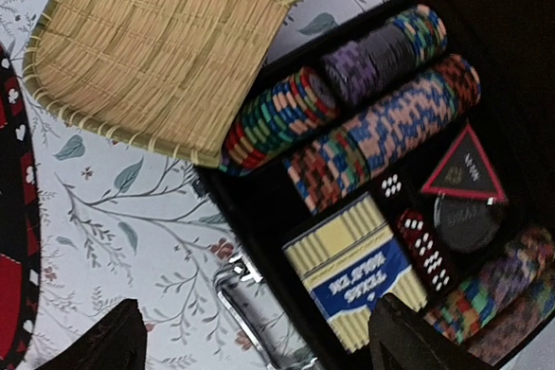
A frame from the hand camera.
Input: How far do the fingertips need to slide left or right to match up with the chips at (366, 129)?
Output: 65 mm right
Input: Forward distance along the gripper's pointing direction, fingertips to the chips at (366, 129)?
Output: about 107 mm
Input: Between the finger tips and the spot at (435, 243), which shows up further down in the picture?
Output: the finger tips
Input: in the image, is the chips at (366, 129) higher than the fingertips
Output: yes
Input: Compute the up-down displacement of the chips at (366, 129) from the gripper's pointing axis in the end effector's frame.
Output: 22 mm up
